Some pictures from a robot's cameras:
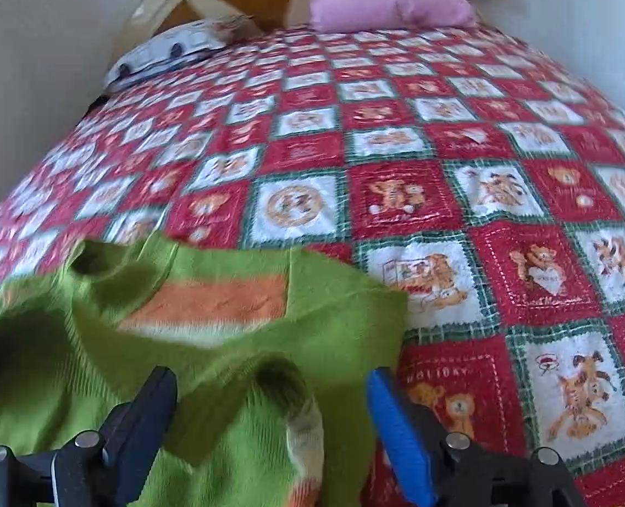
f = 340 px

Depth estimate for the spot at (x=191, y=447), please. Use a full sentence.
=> The spot at (x=191, y=447) has a depth from the camera of 4.4 in.
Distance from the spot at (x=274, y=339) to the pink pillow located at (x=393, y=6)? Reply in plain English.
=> Straight-line distance, the pink pillow located at (x=393, y=6) to the spot at (x=274, y=339): 42.7 in.
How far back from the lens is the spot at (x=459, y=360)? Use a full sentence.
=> Looking through the camera, the spot at (x=459, y=360) is about 6.6 in away.
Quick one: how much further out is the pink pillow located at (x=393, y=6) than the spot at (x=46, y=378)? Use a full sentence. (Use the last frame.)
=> The distance from the camera to the pink pillow located at (x=393, y=6) minus the distance to the spot at (x=46, y=378) comes out to 25.7 in.
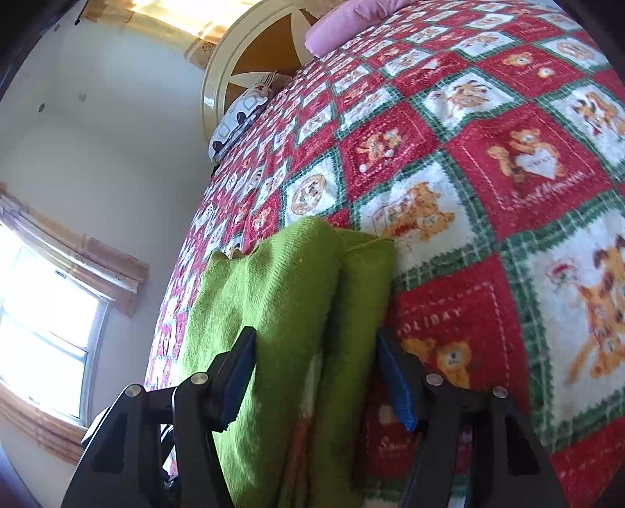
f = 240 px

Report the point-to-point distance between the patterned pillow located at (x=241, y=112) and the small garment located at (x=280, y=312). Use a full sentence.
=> The Euclidean distance from the patterned pillow located at (x=241, y=112) to the small garment located at (x=280, y=312) measures 52.8 in.
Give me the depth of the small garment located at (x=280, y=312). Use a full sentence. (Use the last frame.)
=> The small garment located at (x=280, y=312) appears at a camera distance of 4.2 in.
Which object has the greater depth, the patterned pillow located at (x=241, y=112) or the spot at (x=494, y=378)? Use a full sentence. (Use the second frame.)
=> Of the patterned pillow located at (x=241, y=112) and the spot at (x=494, y=378), the one with the larger depth is the patterned pillow located at (x=241, y=112).
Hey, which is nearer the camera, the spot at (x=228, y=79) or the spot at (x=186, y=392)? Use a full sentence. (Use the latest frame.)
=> Looking at the spot at (x=228, y=79) and the spot at (x=186, y=392), what sits nearer the lens is the spot at (x=186, y=392).
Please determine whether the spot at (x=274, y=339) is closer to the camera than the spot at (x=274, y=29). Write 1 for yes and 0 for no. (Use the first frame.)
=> 1
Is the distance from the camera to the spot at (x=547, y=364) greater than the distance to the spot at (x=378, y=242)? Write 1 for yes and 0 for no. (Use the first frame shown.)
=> 0
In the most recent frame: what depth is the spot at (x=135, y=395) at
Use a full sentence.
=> The spot at (x=135, y=395) lies at roughly 2.3 in from the camera.
